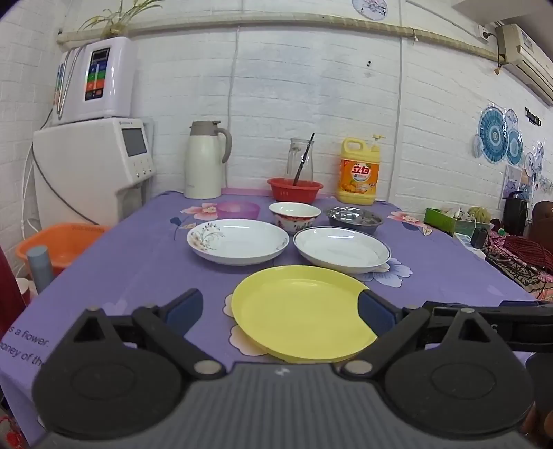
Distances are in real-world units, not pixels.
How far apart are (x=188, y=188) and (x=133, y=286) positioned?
0.546 metres

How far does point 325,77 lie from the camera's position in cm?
84.4

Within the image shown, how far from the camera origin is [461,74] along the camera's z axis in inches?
34.15

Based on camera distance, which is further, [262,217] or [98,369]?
[262,217]

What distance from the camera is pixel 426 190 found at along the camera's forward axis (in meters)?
1.046

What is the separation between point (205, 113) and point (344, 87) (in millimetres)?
532

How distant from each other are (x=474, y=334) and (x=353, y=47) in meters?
1.077

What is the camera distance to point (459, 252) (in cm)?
52.1

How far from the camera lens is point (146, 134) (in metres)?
0.815

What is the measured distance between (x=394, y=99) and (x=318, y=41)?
1.265ft

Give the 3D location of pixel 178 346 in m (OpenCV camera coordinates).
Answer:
(-0.032, 0.035, 0.066)

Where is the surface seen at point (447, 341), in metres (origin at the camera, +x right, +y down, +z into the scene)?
(0.052, 0.036, 0.065)

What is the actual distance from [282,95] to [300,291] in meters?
0.766

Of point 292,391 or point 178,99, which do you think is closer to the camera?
point 292,391

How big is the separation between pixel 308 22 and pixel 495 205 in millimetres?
1376

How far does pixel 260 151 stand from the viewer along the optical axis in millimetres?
915

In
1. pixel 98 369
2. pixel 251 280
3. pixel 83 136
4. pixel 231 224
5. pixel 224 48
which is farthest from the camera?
pixel 224 48

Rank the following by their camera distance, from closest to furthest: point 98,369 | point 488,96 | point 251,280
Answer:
point 98,369 → point 251,280 → point 488,96

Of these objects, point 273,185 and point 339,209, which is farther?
point 273,185

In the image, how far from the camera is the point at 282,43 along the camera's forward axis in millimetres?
779

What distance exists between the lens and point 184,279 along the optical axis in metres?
0.346

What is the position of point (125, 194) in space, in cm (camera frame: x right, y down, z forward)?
(-52.9, -11.6, 73.0)

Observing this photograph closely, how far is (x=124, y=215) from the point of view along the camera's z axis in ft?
2.462
